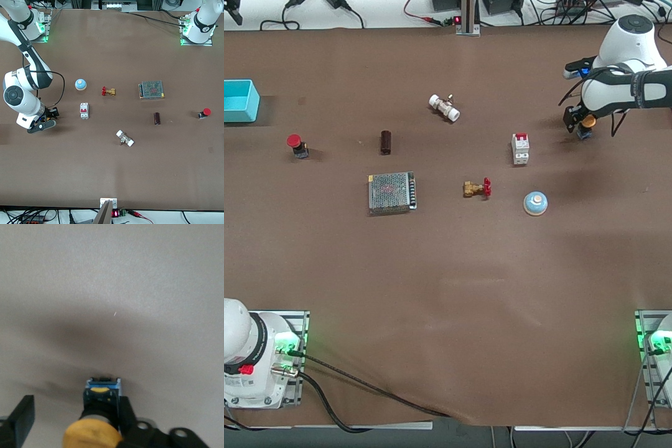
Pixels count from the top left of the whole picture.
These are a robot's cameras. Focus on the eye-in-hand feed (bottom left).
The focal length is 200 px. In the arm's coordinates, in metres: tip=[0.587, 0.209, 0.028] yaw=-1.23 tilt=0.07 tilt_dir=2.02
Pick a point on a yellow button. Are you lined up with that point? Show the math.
Yellow button: pixel (98, 421)
Where the gripper would land: (77, 405)
Error right in the image ≈ 0.018 m
Error up in the image ≈ 0.003 m
Image right, in the arm's axes = (cos(yaw), sin(yaw)) = (cos(-1.23), sin(-1.23)) = (0.334, -0.942)
Image up, in the arm's axes = (-sin(yaw), cos(yaw)) = (0.942, 0.334)
Move = error right * image right + error up * image up = 0.018 * (0.334, -0.942) + 0.003 * (0.942, 0.334) = (0.009, -0.016) m
Target = tip + move = (0.587, 0.209) + (0.009, -0.016) = (0.596, 0.193) m
Length of the move = sqrt(0.009^2 + (-0.016)^2) = 0.018 m
Lined up (within 0.02 m)? 0.018 < 0.02, so yes
